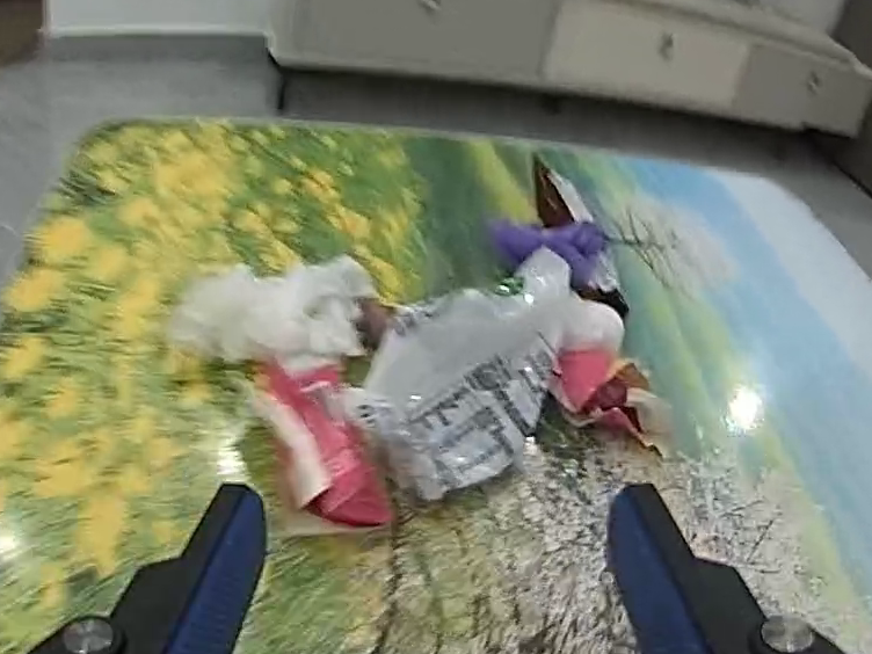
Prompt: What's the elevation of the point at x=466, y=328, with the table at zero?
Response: Relative to the table, the height of the point at x=466, y=328 is 4.3 cm.

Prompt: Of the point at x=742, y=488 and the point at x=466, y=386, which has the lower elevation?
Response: The one that's lower is the point at x=742, y=488.

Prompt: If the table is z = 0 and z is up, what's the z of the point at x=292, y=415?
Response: The point at x=292, y=415 is 2.5 cm above the table.

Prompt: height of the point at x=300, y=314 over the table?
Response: Measured up from the table, the point at x=300, y=314 is at 2.7 cm.

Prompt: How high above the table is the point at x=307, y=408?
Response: Relative to the table, the height of the point at x=307, y=408 is 2.7 cm.

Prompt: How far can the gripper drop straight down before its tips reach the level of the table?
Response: The tool tip's height over the table is 11.5 cm.

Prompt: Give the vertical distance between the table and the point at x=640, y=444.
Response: Measured up from the table, the point at x=640, y=444 is at 0.0 cm.

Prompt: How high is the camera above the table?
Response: The lens's height over the table is 22.2 cm.

